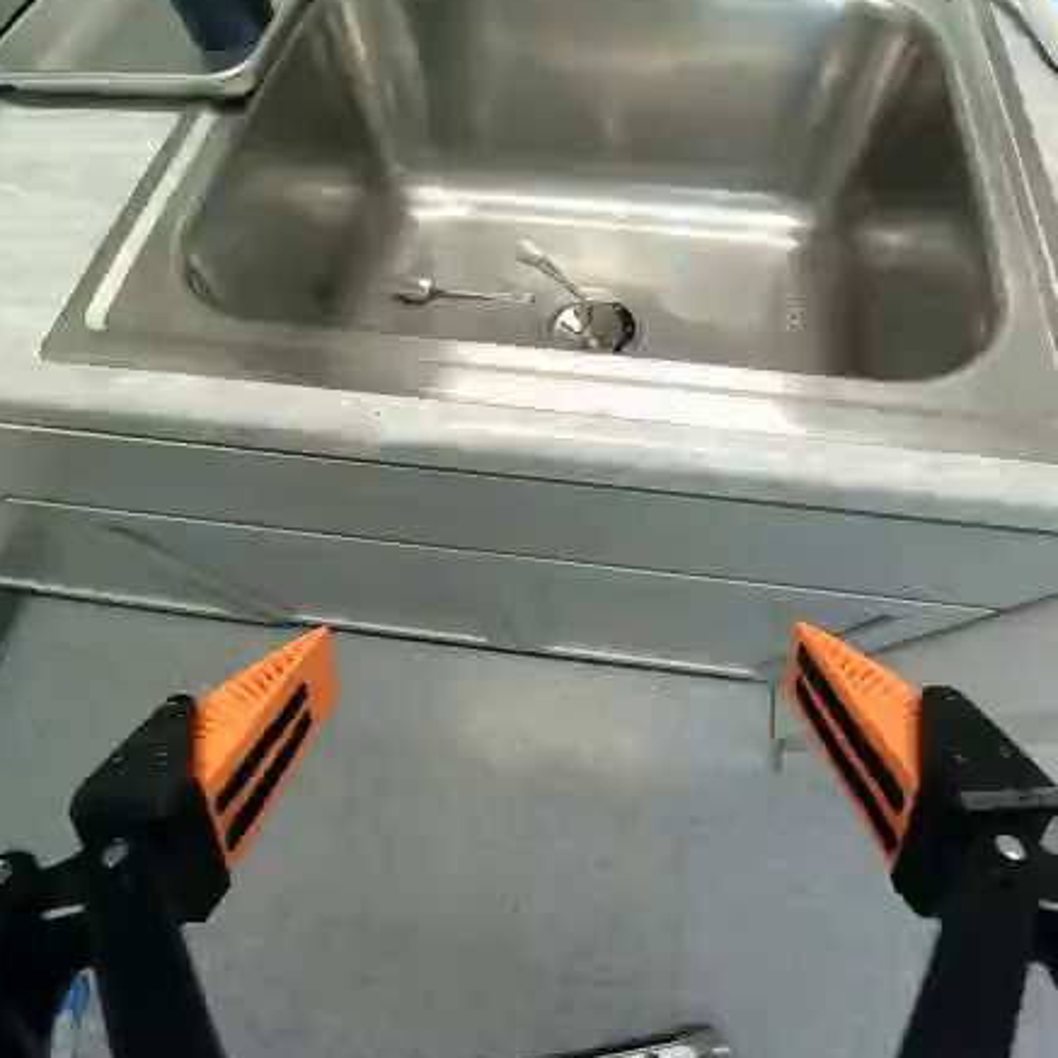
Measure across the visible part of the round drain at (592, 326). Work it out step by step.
True size ≈ 8.8 cm
Edge pixels: (548, 326), (637, 326)
Apparent size = 637 - 548 = 89 px
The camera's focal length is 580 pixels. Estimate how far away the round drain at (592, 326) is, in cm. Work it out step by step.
Distance = focal length * true size / apparent size = 580 * 8.8 / 89 = 57.3 cm
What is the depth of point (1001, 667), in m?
0.481
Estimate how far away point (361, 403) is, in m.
0.328
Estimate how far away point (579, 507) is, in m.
0.375
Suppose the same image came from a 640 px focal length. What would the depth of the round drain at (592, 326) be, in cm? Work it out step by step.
Distance = focal length * true size / apparent size = 640 * 8.8 / 89 = 63.3 cm
